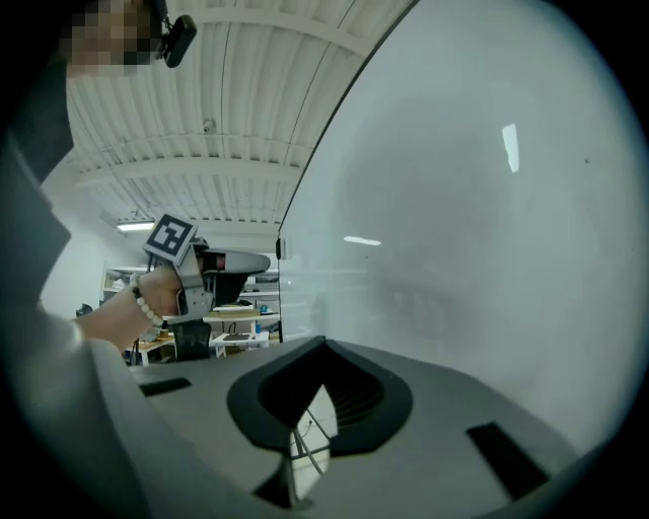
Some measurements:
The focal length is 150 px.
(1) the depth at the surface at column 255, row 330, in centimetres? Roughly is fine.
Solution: 220cm.
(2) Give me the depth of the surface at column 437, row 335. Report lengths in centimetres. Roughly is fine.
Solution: That's 12cm.
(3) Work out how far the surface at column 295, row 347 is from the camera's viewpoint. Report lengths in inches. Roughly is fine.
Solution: I'd estimate 4in.
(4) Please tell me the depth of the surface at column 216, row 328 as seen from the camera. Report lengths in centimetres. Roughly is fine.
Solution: I'd estimate 304cm.
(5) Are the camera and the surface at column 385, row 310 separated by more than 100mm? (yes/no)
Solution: Yes.
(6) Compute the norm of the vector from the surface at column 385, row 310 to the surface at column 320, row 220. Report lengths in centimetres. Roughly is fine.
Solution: 27cm or so.
